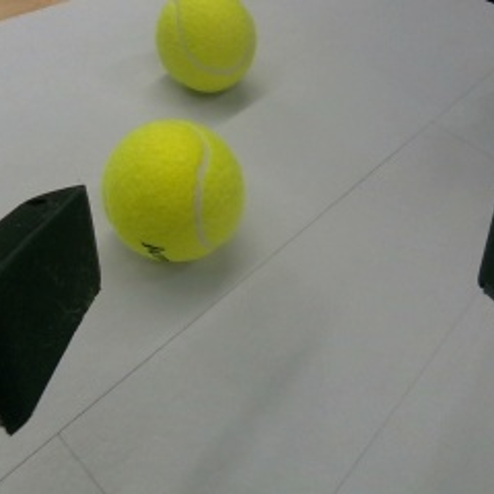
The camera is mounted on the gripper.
Along the camera's viewing axis, the tennis ball at column 171, row 171 is 0.182 m out.
From the image, the width of the tennis ball at column 171, row 171 is estimated at 0.061 m.
